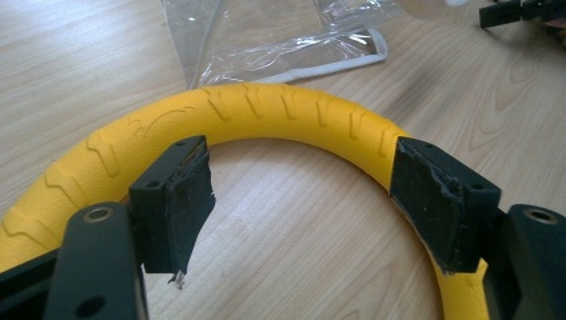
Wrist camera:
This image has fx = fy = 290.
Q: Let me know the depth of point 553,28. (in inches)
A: 15.0 inches
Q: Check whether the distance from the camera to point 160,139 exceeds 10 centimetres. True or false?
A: true
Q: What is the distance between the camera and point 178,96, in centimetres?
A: 19.6 centimetres
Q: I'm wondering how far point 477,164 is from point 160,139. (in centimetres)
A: 26.2 centimetres
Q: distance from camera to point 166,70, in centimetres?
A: 25.4 centimetres
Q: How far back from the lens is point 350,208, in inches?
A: 8.5 inches
